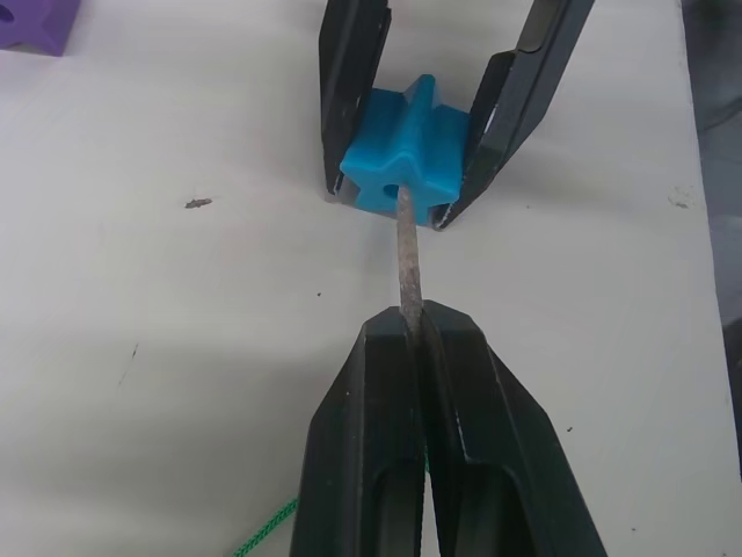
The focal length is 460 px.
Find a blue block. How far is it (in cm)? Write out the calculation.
Location: (407, 161)
Edge pixels: (358, 132), (462, 159)
Apparent span = sqrt((462 - 358)**2 + (159 - 132)**2) = 107 px
Physical span ~ 2.9 cm
Depth = focal length * physical span / apparent span = 460 * 2.9 / 107 = 12.5 cm
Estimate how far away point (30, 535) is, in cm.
10.0
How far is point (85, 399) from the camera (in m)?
0.110
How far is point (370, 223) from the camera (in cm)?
13.6
